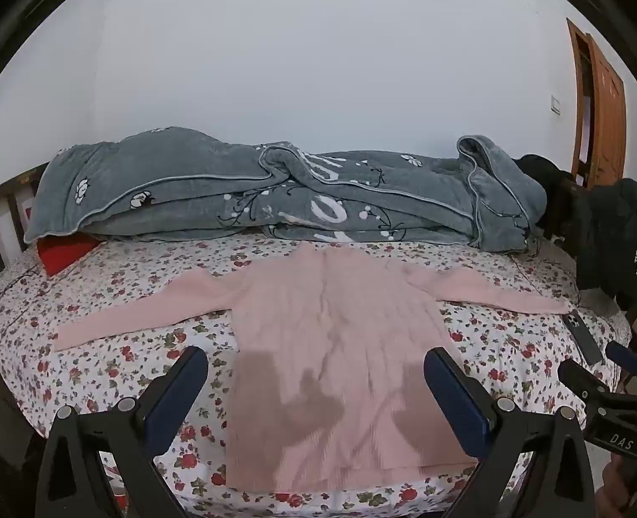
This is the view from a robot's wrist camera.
So how far is the surface at (x=497, y=395) from the surface at (x=241, y=254) in cm? Digits only.
59.8

How far from the camera would you say the surface at (x=274, y=313) is in cm? Digits only.
42.1

The surface at (x=241, y=254) vs the surface at (x=497, y=395): is the first one farther from the camera? Return a boolean.
True

Measure the straight-line distance from the surface at (x=130, y=255) to the surface at (x=274, y=313). (in cm) Digits only.
49.7

Distance of the surface at (x=93, y=274) from camera < 20 cm? Return a boolean.
False

Determine whether the surface at (x=130, y=255) is located at a distance greater than 100 cm from the camera. Return a boolean.
False

